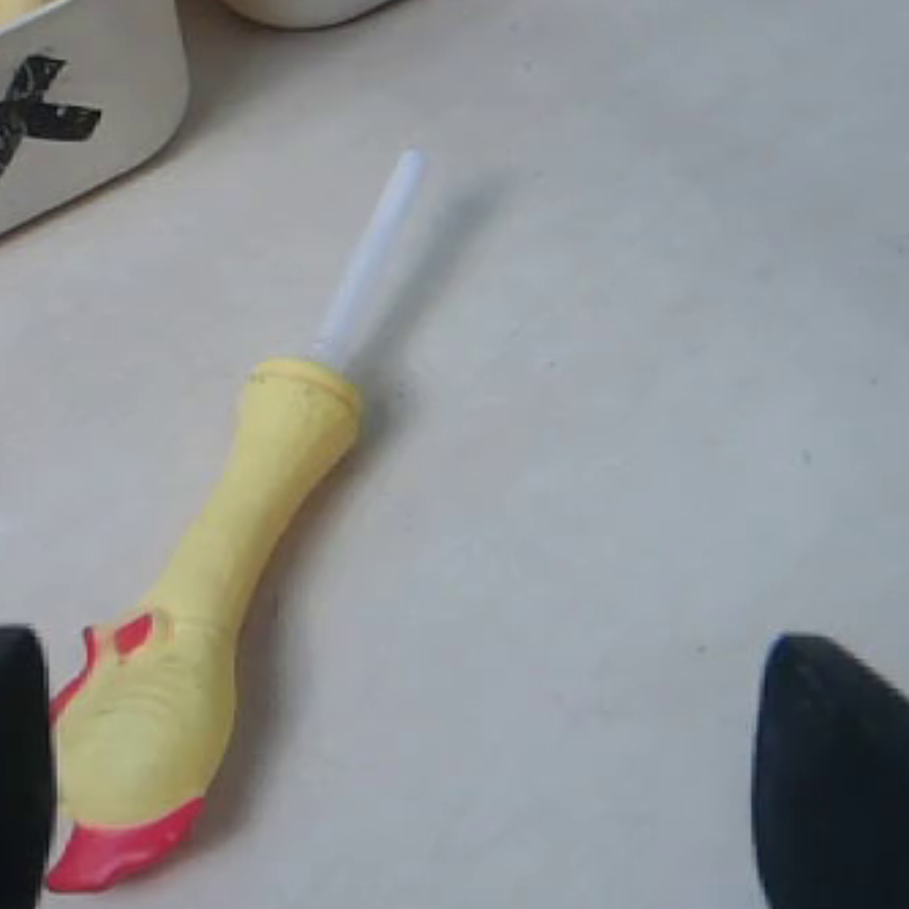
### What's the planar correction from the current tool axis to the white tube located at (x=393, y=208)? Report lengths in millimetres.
left 2 millimetres / down 48 millimetres

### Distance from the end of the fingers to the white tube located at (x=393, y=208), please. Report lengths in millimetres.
392 millimetres

